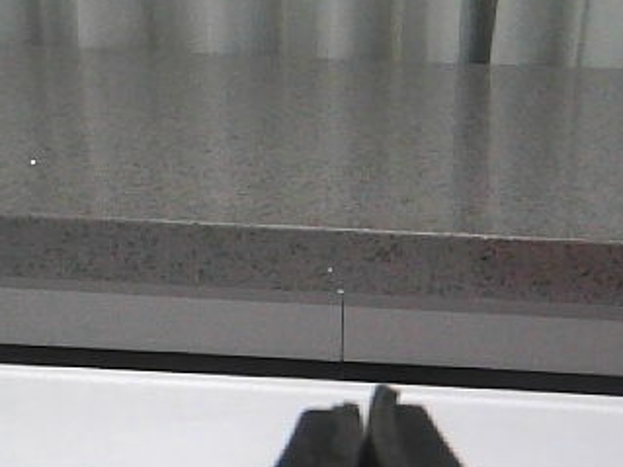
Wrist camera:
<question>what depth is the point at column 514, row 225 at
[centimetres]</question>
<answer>55.2 centimetres</answer>
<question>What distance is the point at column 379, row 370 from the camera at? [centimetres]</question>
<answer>58.6 centimetres</answer>
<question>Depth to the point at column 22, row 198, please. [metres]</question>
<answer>0.598 metres</answer>
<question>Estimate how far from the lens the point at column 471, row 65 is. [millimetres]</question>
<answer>1116 millimetres</answer>
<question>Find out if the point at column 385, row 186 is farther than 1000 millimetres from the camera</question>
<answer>no</answer>
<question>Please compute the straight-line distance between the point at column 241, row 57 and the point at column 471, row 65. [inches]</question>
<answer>10.6 inches</answer>
